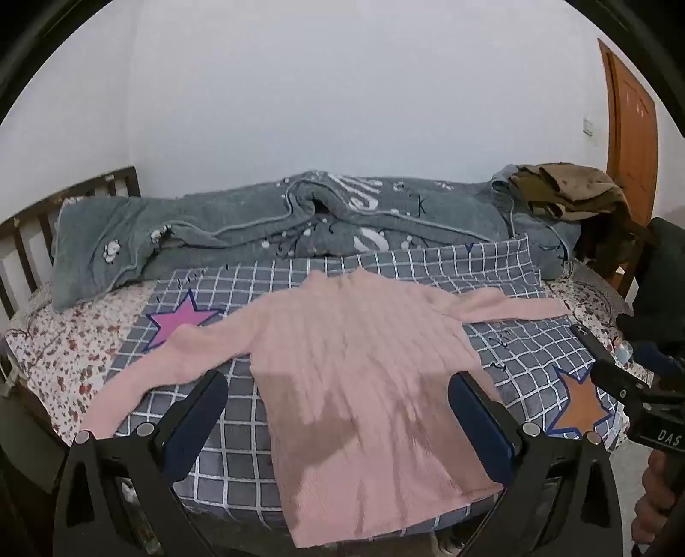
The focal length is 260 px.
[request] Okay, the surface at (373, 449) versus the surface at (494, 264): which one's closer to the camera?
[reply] the surface at (373, 449)
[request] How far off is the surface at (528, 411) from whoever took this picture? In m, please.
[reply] 0.285 m
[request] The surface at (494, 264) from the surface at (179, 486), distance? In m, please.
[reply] 0.809 m
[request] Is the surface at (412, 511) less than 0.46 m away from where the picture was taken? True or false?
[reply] true
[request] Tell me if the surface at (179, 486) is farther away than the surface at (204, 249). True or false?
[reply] false
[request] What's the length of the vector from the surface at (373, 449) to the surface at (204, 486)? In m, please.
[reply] 0.216 m
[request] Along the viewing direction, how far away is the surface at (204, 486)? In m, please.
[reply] 0.229 m
